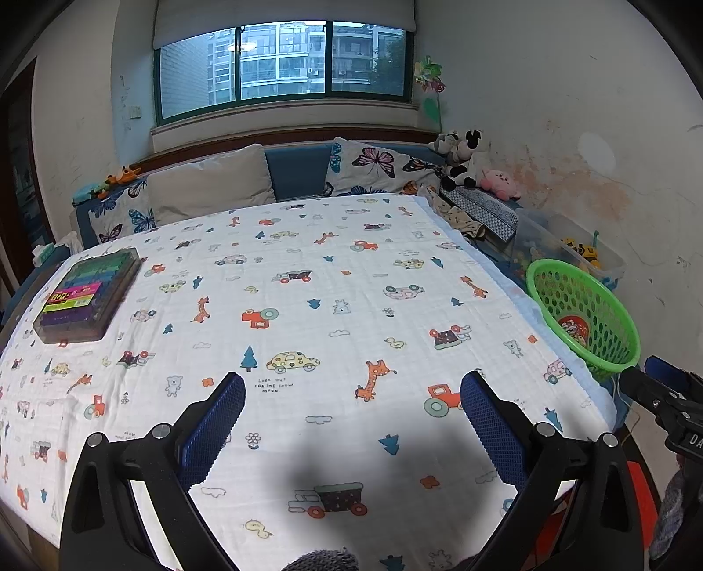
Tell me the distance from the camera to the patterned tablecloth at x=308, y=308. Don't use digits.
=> thirty-two centimetres
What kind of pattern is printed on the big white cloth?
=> It has small cartoon-style pictures of vehicles, giraffes, trees and other little figures.
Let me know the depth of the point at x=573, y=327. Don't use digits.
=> thirty-six centimetres
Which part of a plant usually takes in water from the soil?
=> The roots
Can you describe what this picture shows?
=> Two black gripper fingers with blue pads reach over a large white cloth printed with cartoons, with cushions, stuffed toys, a green basket and a plastic case around it and a window behind.
